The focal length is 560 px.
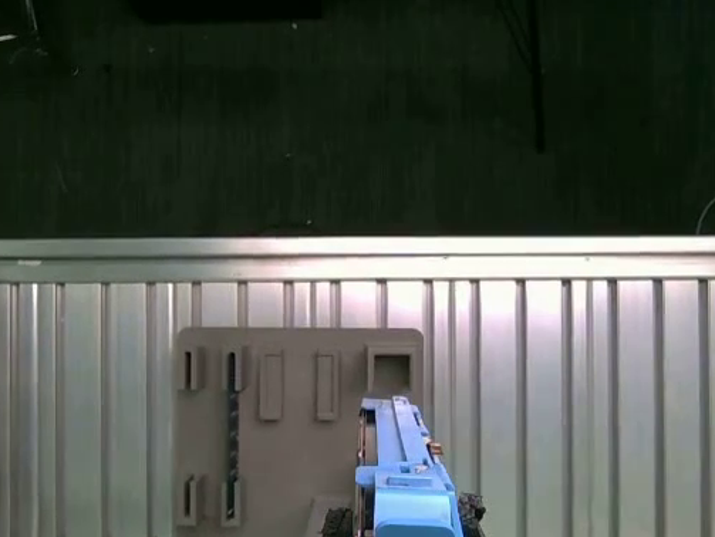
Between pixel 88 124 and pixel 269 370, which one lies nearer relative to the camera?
pixel 269 370

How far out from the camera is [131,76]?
4.408 feet

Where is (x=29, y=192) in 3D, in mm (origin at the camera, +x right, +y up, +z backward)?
(-770, 177, -1332)

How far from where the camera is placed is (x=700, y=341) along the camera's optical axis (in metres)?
0.47

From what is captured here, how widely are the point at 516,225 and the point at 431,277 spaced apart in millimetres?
887

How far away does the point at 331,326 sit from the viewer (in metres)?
0.48

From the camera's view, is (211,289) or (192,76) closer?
(211,289)

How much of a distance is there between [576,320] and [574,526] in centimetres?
17.7

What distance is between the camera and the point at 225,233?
131.8cm

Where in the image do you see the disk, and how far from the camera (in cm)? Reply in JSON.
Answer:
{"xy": [401, 469], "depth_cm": 16.1}

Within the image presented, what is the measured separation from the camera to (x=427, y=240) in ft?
1.58

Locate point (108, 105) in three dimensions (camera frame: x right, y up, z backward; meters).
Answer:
(-0.583, 0.380, -1.341)

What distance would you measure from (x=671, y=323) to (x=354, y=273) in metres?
0.28

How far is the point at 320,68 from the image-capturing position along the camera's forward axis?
1.34 m

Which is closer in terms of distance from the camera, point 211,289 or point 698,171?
point 211,289

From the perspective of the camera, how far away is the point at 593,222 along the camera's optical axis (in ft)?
4.28

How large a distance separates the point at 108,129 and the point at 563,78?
1070mm

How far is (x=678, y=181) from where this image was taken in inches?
51.50
